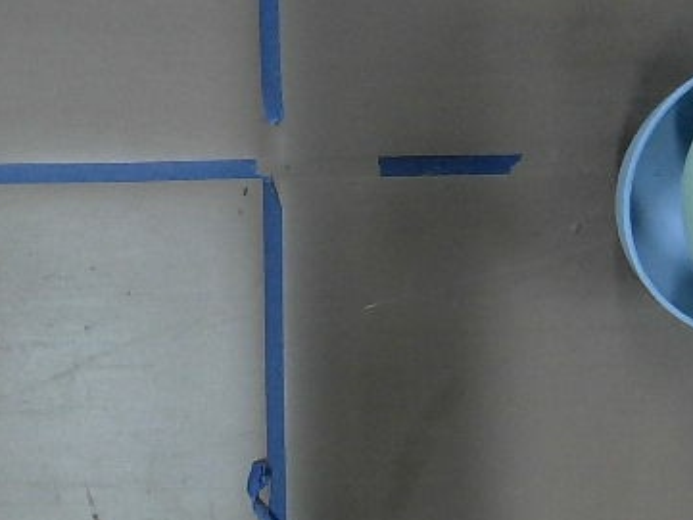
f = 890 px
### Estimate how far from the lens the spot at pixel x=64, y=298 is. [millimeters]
465

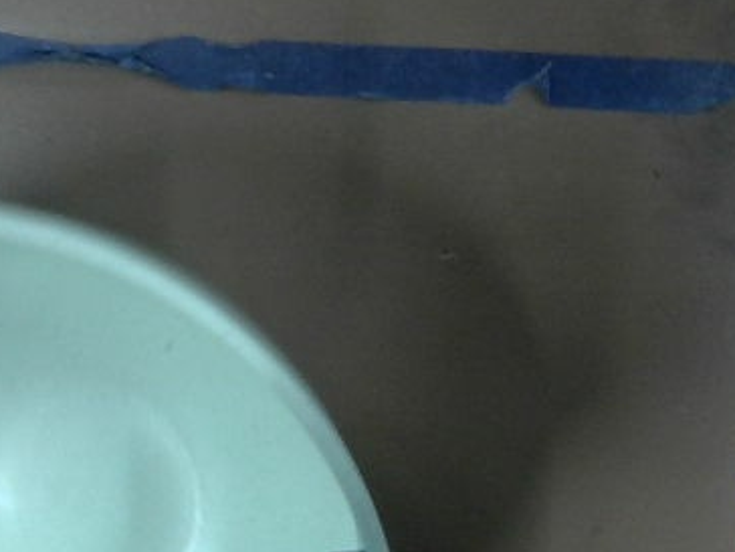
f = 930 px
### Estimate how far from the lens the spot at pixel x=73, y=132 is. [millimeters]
176

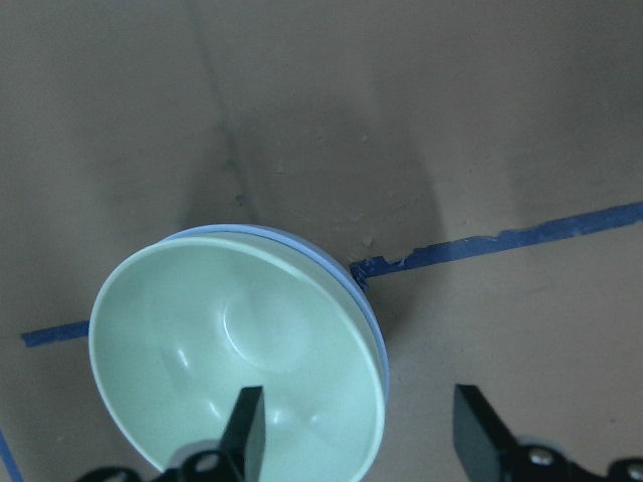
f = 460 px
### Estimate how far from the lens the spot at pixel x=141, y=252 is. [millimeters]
187

